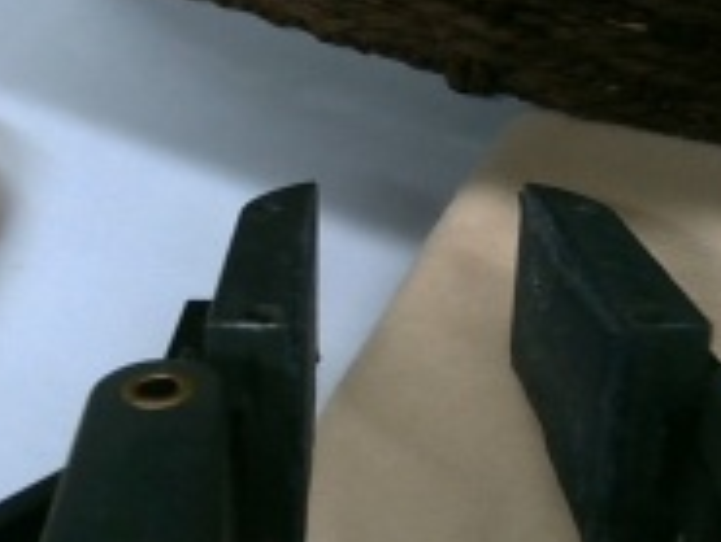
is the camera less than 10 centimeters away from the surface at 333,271 no
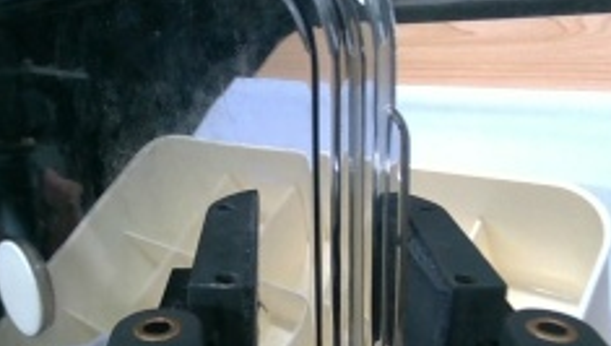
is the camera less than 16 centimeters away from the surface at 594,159 no
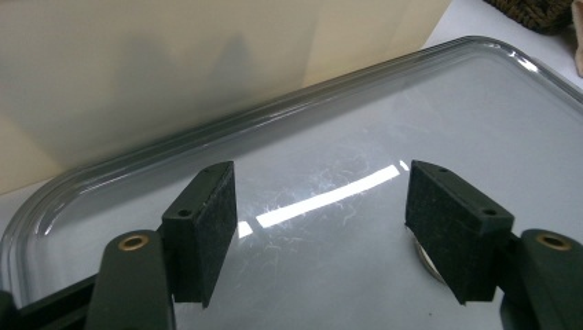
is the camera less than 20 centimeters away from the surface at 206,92 yes
